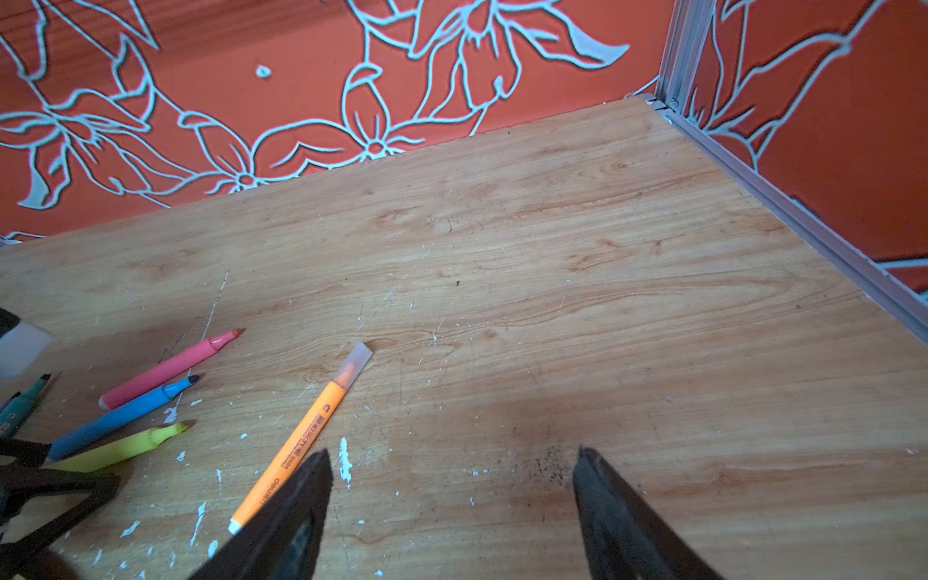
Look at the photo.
Please check if the fingers are aligned to the yellow pen located at 355,359 within 5 centimeters. Return a boolean.
Answer: false
What's the range from the camera to the yellow pen located at 355,359? [centimetres]
Answer: approx. 26.4 centimeters
To get my fingers lined up with the pink pen located at 198,353, which way and how far do I move sideways? [centimetres]
Answer: 23.6 centimeters left
Are my finger tips less than 20 centimeters off from the blue pen located at 123,412? Return a boolean.
Answer: false
